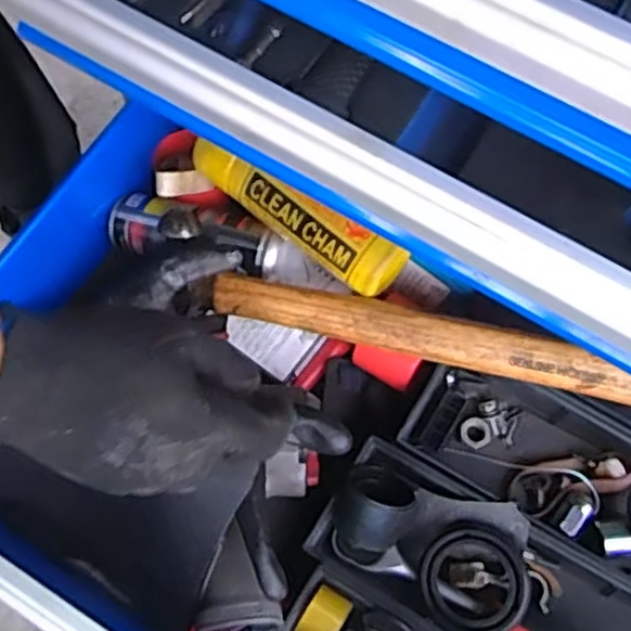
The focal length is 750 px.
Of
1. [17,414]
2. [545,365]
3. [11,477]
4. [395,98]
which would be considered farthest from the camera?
[11,477]

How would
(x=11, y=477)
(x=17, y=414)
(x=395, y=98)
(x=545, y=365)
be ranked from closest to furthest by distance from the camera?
(x=17, y=414) < (x=395, y=98) < (x=545, y=365) < (x=11, y=477)

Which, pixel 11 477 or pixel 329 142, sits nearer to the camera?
pixel 329 142

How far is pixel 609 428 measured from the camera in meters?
0.533

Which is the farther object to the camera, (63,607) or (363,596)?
(363,596)

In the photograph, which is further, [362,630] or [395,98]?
[362,630]

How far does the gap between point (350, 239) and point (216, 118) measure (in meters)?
0.178

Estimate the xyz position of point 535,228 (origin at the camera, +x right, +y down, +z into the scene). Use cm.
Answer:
(9.5, -3.8, 32.3)

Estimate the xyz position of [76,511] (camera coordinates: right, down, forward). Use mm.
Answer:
(-181, 148, 566)

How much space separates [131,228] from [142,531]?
236 millimetres

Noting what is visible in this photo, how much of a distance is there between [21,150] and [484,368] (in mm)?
596

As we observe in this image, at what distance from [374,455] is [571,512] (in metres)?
0.142

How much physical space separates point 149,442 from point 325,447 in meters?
0.182

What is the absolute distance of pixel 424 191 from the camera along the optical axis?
334mm

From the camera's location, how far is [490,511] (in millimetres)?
504

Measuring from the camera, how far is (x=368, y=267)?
519 millimetres

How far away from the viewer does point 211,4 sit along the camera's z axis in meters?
0.418

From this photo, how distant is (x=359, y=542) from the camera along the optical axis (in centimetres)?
49.6

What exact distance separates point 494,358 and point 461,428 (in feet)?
0.236

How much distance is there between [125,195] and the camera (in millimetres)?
612

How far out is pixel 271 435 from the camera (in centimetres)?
38.3

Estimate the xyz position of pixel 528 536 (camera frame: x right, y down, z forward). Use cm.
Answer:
(14.1, 14.6, 49.3)

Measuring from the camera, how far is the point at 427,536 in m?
0.519
